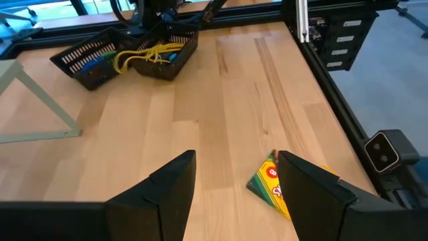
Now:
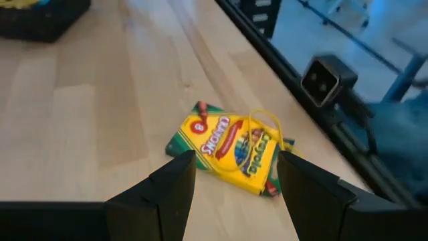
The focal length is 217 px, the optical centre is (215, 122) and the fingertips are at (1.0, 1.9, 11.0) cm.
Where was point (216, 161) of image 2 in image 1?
[283, 202]
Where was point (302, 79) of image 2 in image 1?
[366, 144]
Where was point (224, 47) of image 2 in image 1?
[299, 98]
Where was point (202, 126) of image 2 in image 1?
[275, 172]
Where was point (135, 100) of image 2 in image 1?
[226, 139]
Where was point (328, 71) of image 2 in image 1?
[390, 145]
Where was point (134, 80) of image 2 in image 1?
[226, 121]
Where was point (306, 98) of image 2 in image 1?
[368, 160]
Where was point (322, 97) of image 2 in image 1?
[383, 166]
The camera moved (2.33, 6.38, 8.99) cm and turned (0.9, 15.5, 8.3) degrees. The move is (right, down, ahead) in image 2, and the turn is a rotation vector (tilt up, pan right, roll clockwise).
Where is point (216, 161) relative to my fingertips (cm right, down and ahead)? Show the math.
Match in image 1: (283, 202)
Lens distortion: small
Corrected for the turn = (283, 202) rotated by (-0.9, -15.5, -8.3) degrees = (233, 196)
Disparity in y = 196 − 161 = 35 px
Pixels from centre = 196 − 122 = 74 px
Depth = (focal length × move down − pixels from centre × move ahead) ÷ disparity = (217 × 6.38 − 74 × 8.99) ÷ 35 = (1384.46 − 665.26) ÷ 35 = 719.2 ÷ 35 = 20.5 cm
Right of the camera = (x − centre x) × depth ÷ focal length = (216 − 215) × 20.5 ÷ 217 = 0.1 cm
Down from the camera = (y − centre y) × depth ÷ focal length = (161 − 122) × 20.5 ÷ 217 = 3.7 cm
From the fingertips = (right, down, depth) − fingertips = (0.1, 3.7, 20.5) − (1.0, 1.9, 11.0) = (-0.9, 1.8, 9.5) cm
If I closed now, would that point be between the fingertips? no
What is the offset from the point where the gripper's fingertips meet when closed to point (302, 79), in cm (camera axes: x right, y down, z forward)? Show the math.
Match in image 1: (366, 144)
Lens distortion: small
Corrected for the turn = (366, 144) rotated by (-0.9, -15.5, -8.3) degrees = (293, 129)
Disparity in y = 129 − 79 = 50 px
Pixels from centre = 129 − 122 = 7 px
Depth = (focal length × move down − pixels from centre × move ahead) ÷ disparity = (217 × 6.38 − 7 × 8.99) ÷ 50 = (1384.46 − 62.93) ÷ 50 = 1321.53 ÷ 50 = 26.4 cm
Right of the camera = (x − centre x) × depth ÷ focal length = (302 − 215) × 26.4 ÷ 217 = 10.6 cm
Down from the camera = (y − centre y) × depth ÷ focal length = (79 − 122) × 26.4 ÷ 217 = -5.2 cm
From the fingertips = (right, down, depth) − fingertips = (10.6, -5.2, 26.4) − (1.0, 1.9, 11.0) = (9.6, -7.1, 15.4) cm
If I closed now, would that point be between the fingertips? no
